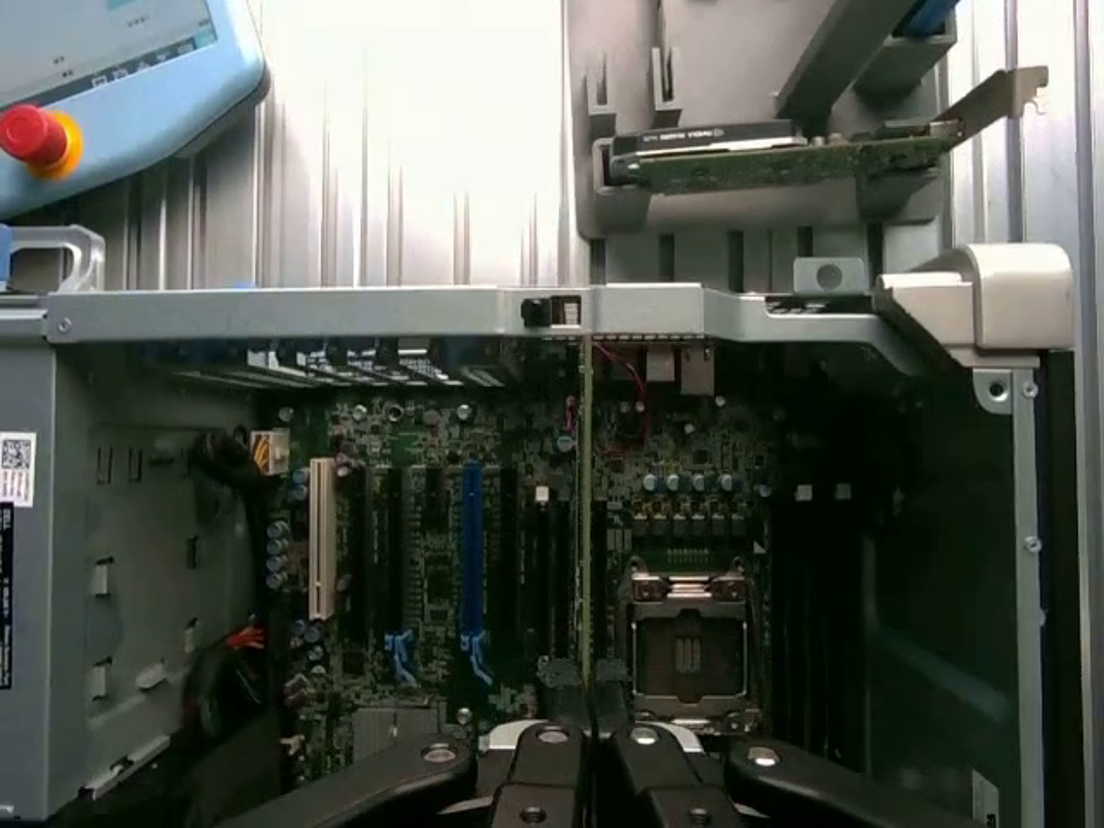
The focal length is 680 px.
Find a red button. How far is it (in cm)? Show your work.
Position in the image: (31, 137)
Endpoints: (34, 107), (34, 166)
Size in the image = 166 - 107 = 59 px
Actual size ≈ 2.9 cm
Distance = focal length * actual size / size in the image = 680 * 2.9 / 59 = 33.4 cm
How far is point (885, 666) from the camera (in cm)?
33.3
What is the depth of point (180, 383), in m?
0.305
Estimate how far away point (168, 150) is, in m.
0.367
